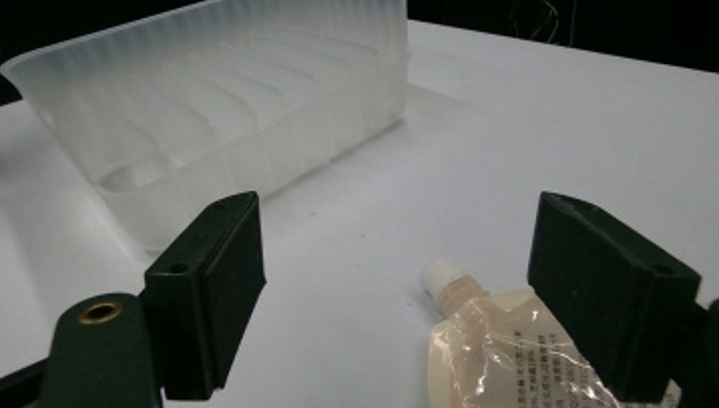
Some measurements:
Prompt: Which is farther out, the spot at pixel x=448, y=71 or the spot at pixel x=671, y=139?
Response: The spot at pixel x=448, y=71.

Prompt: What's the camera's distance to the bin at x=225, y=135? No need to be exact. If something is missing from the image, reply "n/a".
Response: Approx. 23cm.

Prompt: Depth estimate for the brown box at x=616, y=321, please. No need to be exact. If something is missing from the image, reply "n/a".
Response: n/a

